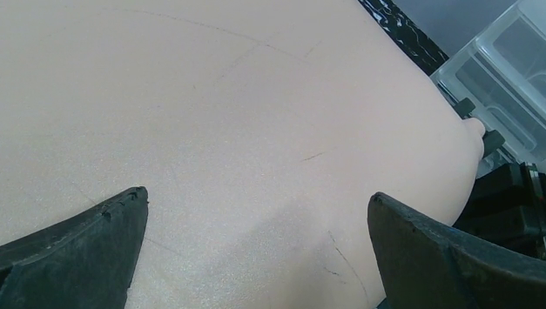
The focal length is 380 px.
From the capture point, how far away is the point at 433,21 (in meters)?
0.70

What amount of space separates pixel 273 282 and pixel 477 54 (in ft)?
1.57

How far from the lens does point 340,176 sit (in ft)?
0.63

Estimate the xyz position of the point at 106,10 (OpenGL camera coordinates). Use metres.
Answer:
(-0.082, 0.071, -0.181)

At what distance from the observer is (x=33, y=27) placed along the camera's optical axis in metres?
0.16

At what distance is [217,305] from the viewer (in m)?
0.14

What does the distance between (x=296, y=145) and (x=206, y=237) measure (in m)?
0.07

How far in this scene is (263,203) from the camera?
16.9 cm

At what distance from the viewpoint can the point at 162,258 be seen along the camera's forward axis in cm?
14.2

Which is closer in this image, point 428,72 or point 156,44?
point 156,44

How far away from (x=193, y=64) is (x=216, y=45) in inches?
0.76

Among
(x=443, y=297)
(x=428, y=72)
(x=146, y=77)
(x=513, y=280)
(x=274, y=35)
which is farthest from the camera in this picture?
(x=428, y=72)

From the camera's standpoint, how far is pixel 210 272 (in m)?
0.15

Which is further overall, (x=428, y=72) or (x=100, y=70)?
(x=428, y=72)

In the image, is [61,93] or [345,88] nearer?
[61,93]

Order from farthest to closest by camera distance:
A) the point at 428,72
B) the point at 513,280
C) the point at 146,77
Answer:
the point at 428,72 > the point at 146,77 > the point at 513,280

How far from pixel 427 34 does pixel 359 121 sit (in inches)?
23.51

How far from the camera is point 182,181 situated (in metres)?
0.16

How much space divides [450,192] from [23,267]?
0.22m

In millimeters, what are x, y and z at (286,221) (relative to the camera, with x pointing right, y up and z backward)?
(6, -30, -170)

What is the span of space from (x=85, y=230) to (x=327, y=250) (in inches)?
4.26

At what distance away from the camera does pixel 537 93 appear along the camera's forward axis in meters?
0.48

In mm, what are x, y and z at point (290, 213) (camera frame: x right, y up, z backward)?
(8, -27, -172)
